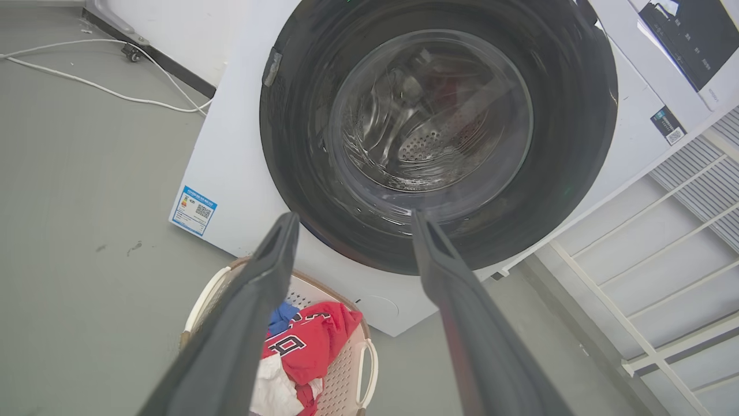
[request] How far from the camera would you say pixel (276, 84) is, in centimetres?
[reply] About 38.3 cm.
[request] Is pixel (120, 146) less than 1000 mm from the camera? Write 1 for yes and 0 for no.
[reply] 1
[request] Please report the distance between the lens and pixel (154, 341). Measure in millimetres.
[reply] About 462 mm.
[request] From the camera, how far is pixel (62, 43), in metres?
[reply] About 0.781 m.
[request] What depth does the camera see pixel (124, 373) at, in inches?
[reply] About 16.2 in.
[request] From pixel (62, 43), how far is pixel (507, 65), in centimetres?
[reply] About 121.5 cm.
